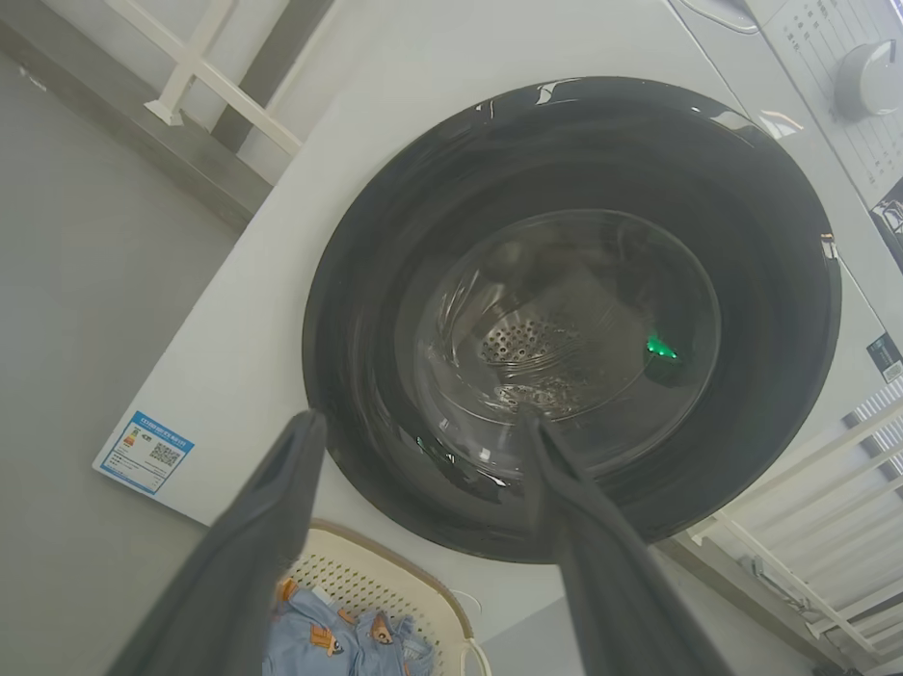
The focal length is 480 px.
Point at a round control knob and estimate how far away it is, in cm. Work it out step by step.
Pixel: (870, 79)
Edge pixels: (860, 45), (872, 115)
Apparent span = √((872 − 860)² + (115 − 45)²) = 71 px
True span ≈ 5.1 cm
Distance from the camera = focal length × true span / apparent span = 480 × 5.1 / 71 = 34.5 cm
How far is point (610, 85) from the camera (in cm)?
31.5
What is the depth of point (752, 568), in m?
1.69
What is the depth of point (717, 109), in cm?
32.2
